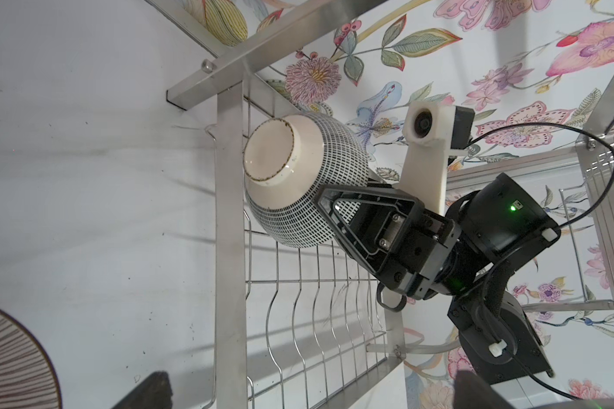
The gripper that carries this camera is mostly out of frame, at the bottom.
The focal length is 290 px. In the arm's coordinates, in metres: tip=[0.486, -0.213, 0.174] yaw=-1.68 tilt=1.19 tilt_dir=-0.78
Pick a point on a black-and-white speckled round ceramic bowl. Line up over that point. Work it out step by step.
Black-and-white speckled round ceramic bowl: pixel (296, 180)
Spot straight below the gripper: (80, 367)
Error right in the picture ≈ 0.064 m
Error up in the picture ≈ 0.114 m
Picture right, in the arm's axes = (cos(yaw), sin(yaw)) = (cos(-1.68), sin(-1.68)) = (-0.109, -0.994)
Picture up, in the arm's axes = (-sin(yaw), cos(yaw)) = (0.994, -0.109)
Move = error right × picture right + error up × picture up = 0.064 × (-0.109, -0.994) + 0.114 × (0.994, -0.109) = (0.106, -0.076) m
New position = tip + move = (0.486, -0.213) + (0.106, -0.076) = (0.592, -0.289) m
Length of the move = √(0.106² + (-0.076)²) = 0.130 m
Already lined up (within 0.02 m)? 0.130 ≥ 0.02, so no
